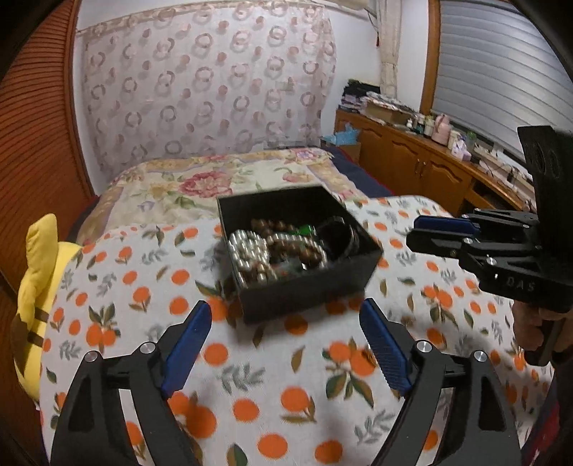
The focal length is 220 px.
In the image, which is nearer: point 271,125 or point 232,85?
point 232,85

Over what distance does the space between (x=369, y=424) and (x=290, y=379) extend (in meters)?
0.076

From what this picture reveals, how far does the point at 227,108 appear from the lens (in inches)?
63.56

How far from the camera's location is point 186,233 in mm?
269

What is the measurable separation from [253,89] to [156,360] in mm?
2076

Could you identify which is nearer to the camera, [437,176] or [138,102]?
[437,176]

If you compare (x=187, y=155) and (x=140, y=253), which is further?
(x=187, y=155)

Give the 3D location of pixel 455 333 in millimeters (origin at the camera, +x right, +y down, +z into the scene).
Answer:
(188, 99, 176)

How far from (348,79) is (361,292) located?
2.362 m

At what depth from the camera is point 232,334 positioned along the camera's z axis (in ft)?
0.575

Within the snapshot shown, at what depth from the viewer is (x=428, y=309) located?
7.96 inches

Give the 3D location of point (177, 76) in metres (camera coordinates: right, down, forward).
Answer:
(-0.892, -1.375, 1.253)

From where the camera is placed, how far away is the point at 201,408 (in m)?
0.122

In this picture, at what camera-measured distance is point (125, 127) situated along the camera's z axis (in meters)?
1.320

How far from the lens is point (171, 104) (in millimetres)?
1392

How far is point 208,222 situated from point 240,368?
0.659 feet

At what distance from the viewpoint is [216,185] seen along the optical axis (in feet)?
3.181
